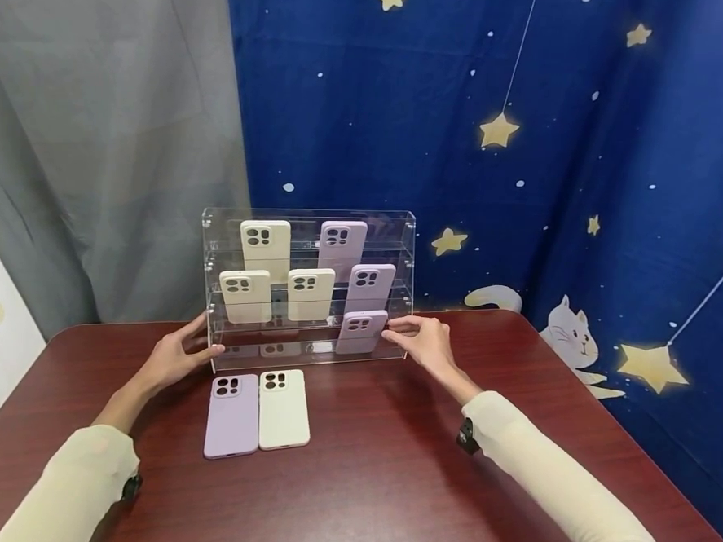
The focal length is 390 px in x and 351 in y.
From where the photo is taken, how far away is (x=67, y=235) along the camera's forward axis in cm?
72.4

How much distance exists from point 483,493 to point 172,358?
0.498m

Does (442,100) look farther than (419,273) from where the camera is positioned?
No

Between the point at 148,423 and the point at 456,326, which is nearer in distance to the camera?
the point at 148,423

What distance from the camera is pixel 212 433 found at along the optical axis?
1.870 ft

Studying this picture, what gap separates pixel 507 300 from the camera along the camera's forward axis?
92.0cm

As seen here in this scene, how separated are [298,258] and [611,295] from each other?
558 mm

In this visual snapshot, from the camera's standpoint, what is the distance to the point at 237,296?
624mm

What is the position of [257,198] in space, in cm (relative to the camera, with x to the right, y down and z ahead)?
(-17.9, -13.9, 66.5)

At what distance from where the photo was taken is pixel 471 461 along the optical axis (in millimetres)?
577

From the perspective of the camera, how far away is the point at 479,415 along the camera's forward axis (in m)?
0.484

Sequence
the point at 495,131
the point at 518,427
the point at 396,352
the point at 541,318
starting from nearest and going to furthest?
the point at 518,427 → the point at 495,131 → the point at 396,352 → the point at 541,318

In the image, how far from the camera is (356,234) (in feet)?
2.083

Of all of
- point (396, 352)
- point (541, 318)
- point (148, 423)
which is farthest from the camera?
point (541, 318)

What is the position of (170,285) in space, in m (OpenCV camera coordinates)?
(-0.370, 0.032, 0.748)

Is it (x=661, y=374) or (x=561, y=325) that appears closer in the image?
(x=661, y=374)

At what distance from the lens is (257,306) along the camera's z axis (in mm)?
825

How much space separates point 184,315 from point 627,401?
2.841ft

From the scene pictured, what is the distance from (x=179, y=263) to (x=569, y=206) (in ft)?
2.531

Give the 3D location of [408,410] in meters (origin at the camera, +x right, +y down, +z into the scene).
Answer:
(0.080, 0.263, 0.650)

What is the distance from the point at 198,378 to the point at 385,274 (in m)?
0.376

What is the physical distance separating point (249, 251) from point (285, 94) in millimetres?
268

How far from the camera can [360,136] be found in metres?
0.630
